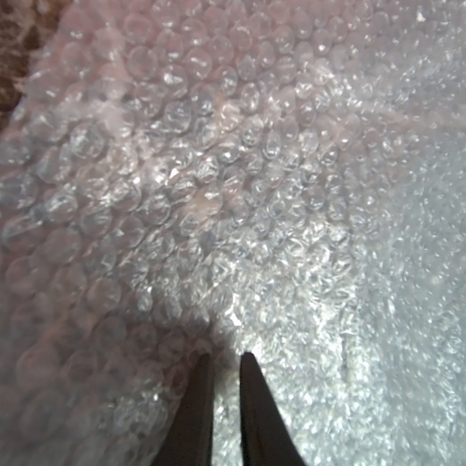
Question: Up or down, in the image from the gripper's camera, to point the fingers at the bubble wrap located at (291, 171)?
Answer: Up

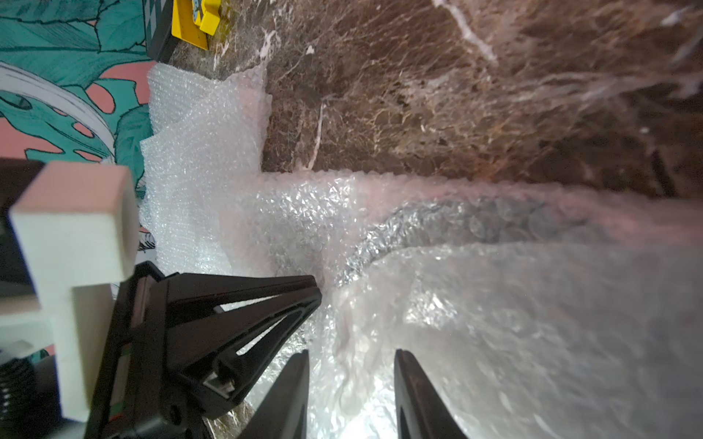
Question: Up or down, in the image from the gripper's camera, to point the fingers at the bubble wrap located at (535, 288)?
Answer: Up

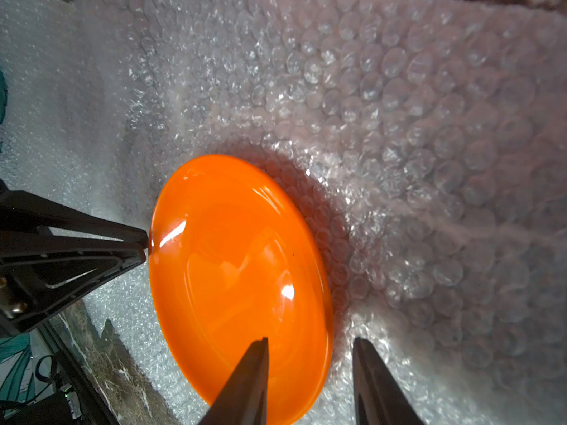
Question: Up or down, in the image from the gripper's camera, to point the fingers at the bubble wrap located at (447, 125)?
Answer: Up

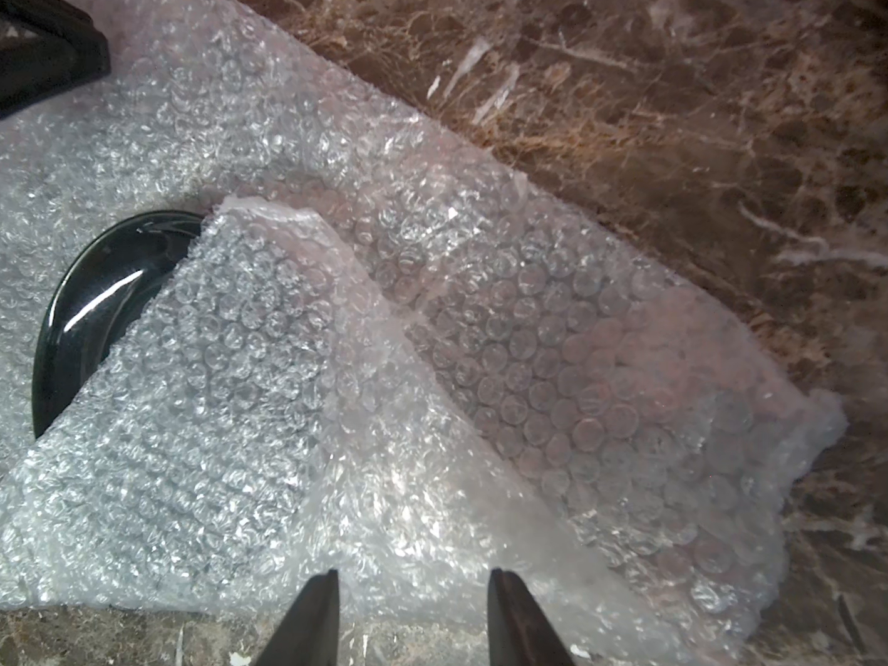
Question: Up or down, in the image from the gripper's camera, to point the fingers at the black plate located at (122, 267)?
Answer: Up

